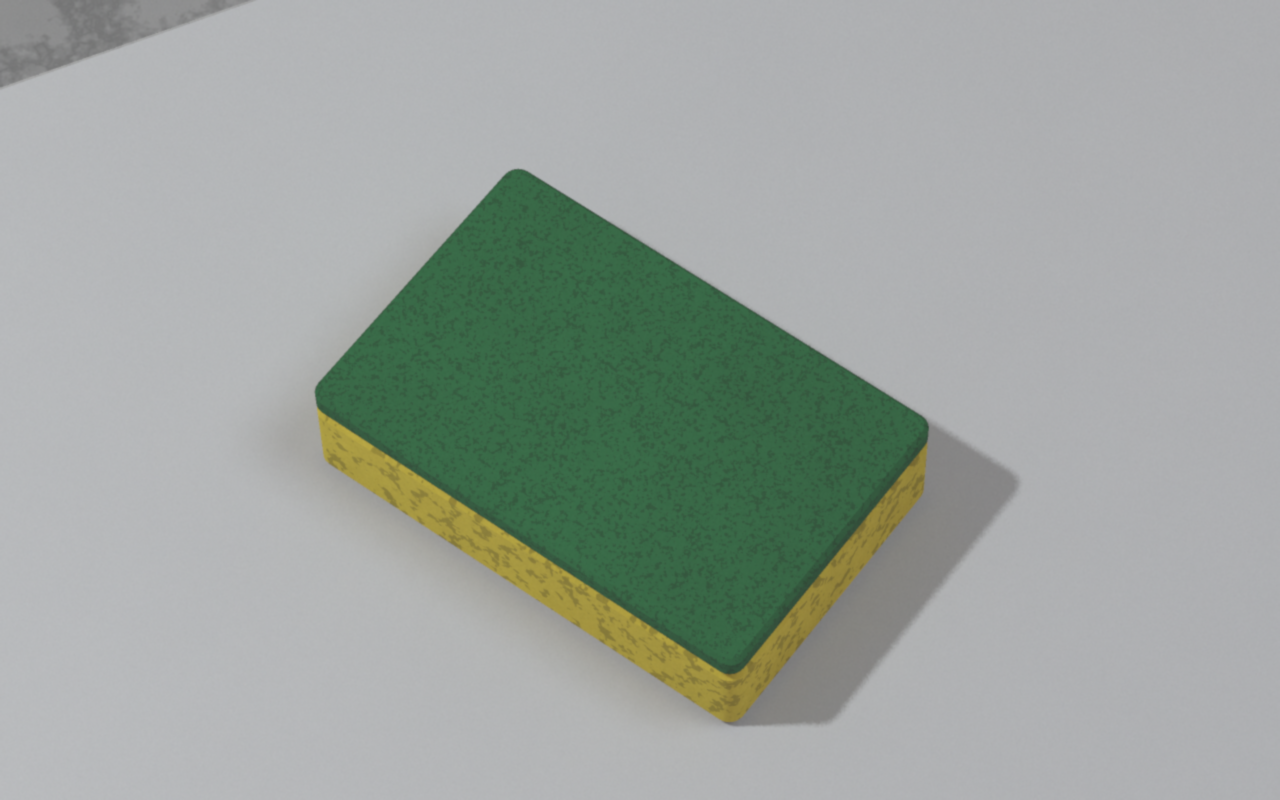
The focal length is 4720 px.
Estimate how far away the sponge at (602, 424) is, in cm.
100.6
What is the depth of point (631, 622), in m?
0.98
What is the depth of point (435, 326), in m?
1.00
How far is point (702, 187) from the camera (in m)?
1.06
